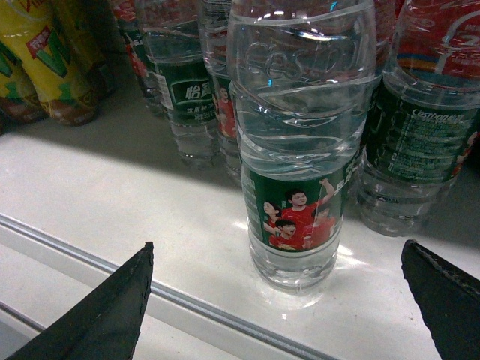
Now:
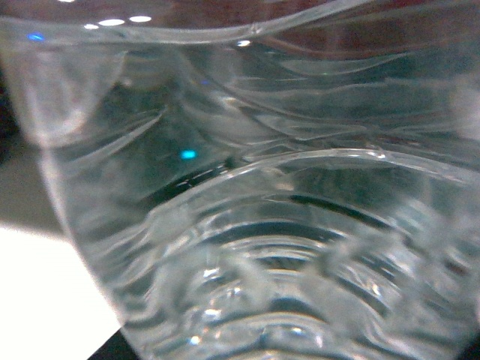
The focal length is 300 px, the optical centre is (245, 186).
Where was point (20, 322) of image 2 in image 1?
[110, 215]
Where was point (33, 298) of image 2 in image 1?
[117, 203]
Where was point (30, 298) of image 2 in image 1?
[116, 203]
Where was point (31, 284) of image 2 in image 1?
[115, 195]
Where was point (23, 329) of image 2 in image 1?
[113, 219]
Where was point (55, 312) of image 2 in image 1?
[133, 212]
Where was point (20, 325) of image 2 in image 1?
[111, 217]
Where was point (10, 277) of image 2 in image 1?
[102, 190]
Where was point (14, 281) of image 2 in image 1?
[104, 193]
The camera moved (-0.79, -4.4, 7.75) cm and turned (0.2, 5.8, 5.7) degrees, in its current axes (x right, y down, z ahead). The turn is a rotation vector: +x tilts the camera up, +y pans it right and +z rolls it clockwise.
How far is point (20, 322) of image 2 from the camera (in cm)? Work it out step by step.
Same point in image 1: (110, 215)
Lens distortion: small
Corrected for the turn = (110, 215) rotated by (-0.2, -5.8, -5.7) degrees = (75, 233)
Parallax in y = 233 − 322 = -89 px
Pixels from centre = 233 − 186 = 47 px
Depth = (focal length × move down − pixels from centre × move ahead) ÷ parallax = (300 × (-4.4) − 47 × 7.75) ÷ (-89) = (-1320 − 364.25) ÷ (-89) = -1684.25 ÷ (-89) = 18.9 cm
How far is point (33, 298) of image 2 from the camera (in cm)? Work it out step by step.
Same point in image 1: (117, 203)
Lens distortion: small
Corrected for the turn = (117, 203) rotated by (-0.2, -5.8, -5.7) degrees = (82, 220)
Parallax in y = 220 − 298 = -78 px
Pixels from centre = 220 − 186 = 34 px
Depth = (focal length × move down − pixels from centre × move ahead) ÷ parallax = (300 × (-4.4) − 34 × 7.75) ÷ (-78) = (-1320 − 263.5) ÷ (-78) = -1583.5 ÷ (-78) = 20.3 cm
